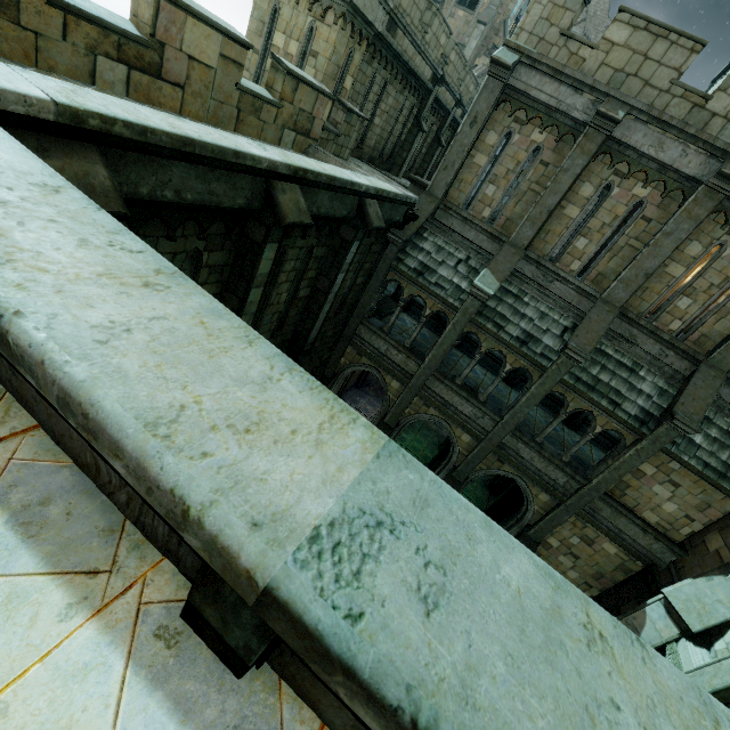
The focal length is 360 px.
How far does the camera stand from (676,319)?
10438 millimetres

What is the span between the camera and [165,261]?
1925 millimetres

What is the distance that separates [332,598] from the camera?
0.99 m

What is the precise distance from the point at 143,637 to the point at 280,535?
2.16ft

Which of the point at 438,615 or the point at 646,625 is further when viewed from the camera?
the point at 646,625

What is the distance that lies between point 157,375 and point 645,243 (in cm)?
1289

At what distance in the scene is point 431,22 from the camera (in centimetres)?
1423

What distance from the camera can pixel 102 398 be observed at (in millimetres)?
1146

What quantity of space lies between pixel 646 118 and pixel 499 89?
3869 mm

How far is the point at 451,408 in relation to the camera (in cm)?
1297

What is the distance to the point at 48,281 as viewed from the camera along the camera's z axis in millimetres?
1430

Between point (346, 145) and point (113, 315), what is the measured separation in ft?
45.5

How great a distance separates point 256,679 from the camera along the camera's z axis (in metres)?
1.26

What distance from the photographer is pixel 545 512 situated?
1266 cm

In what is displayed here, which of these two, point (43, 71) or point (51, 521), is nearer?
point (51, 521)

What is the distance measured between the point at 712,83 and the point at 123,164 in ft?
131

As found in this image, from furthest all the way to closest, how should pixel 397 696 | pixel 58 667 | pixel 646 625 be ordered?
pixel 646 625 > pixel 58 667 > pixel 397 696

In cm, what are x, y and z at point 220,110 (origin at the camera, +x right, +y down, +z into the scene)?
(-335, -591, 847)

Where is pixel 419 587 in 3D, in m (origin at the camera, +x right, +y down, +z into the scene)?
(0.17, 0.69, 1.13)

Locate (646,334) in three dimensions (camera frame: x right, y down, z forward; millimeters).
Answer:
(8353, -898, 10844)

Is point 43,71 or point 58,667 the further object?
point 43,71

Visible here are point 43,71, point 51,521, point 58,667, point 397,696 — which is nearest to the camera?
point 397,696

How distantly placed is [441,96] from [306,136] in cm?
1133
